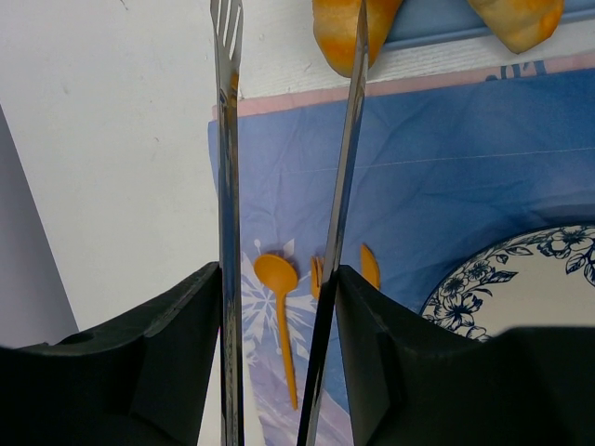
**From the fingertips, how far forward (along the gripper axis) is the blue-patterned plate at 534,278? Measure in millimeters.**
52 millimetres

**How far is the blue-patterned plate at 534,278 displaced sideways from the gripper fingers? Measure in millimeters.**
173 millimetres to the right

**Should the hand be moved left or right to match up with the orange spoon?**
left

